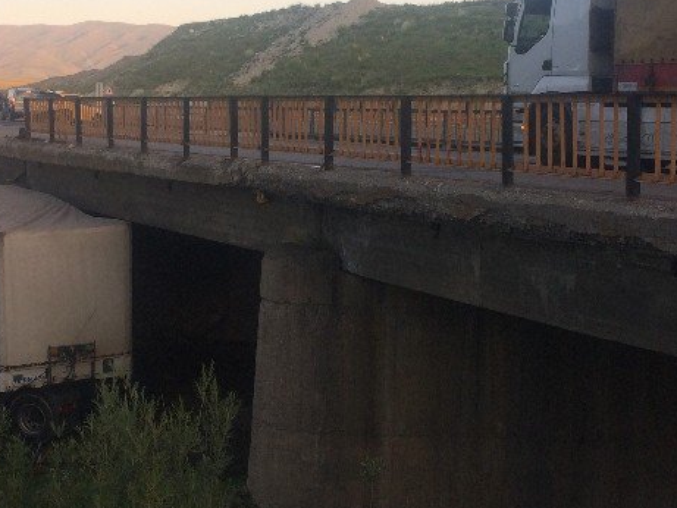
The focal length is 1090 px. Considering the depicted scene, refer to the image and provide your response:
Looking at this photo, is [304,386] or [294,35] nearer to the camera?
[304,386]

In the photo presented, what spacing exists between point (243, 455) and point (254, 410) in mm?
2828

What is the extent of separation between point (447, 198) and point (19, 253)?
23.6 ft

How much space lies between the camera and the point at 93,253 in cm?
1495

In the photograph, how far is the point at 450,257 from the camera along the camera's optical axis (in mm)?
9680

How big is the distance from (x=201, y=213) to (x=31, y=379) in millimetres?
3074

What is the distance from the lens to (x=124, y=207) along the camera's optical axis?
17407 millimetres

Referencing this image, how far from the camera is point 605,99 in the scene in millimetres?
8254

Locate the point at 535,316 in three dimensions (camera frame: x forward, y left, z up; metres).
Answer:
(8.69, -1.53, -0.48)

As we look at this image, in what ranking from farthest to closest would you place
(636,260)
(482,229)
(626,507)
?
(626,507) > (482,229) > (636,260)

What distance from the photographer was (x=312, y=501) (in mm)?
11309

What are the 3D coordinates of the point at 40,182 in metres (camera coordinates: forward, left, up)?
(21.65, 5.98, 1.42)

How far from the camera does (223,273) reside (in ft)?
67.8

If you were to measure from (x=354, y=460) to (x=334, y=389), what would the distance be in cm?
74

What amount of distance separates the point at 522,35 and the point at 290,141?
184 inches

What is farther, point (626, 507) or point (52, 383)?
point (52, 383)

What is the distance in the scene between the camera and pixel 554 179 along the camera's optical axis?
9.82 metres

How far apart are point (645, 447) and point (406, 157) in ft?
12.4

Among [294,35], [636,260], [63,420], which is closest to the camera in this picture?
[636,260]

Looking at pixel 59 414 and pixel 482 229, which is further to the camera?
pixel 59 414

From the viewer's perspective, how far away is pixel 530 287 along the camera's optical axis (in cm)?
872

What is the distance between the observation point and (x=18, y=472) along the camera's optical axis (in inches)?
255

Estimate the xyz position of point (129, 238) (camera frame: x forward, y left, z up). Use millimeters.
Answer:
(15652, 3000, 225)
